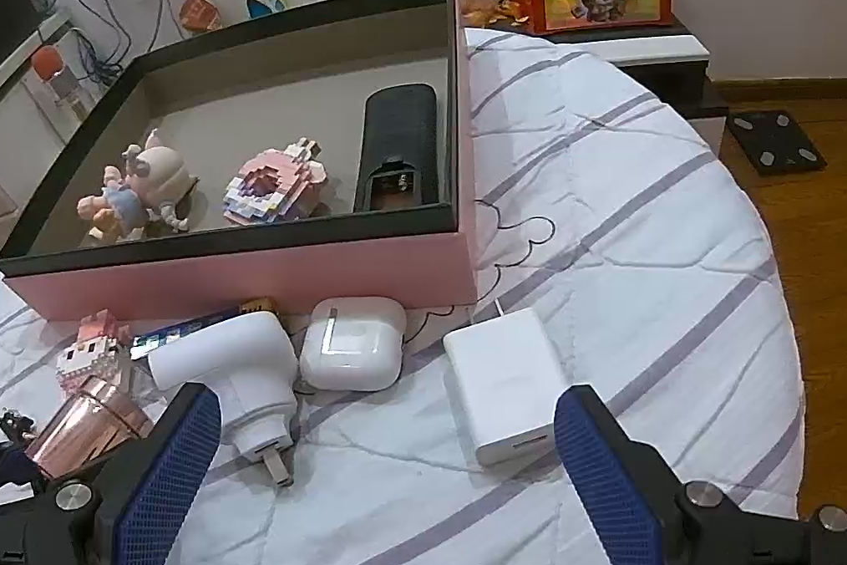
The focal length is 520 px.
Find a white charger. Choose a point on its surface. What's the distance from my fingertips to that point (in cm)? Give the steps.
Where the fingertips would meet: pixel (389, 400), depth ≈ 12.9 cm
White charger: pixel (508, 373), depth ≈ 17.8 cm
Forward = object depth - fingertip depth = 17.8 - 12.9 = 4.9 cm
Right of the fingertips ≈ 4.3 cm
Down from the fingertips ≈ 0.5 cm
Straight-line distance = √(forward² + right² + down²) = √(4.9² + 4.3² + 0.5²) = 6.5 cm
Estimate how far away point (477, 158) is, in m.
0.282
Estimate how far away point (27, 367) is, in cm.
26.7
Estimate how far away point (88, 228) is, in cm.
33.7
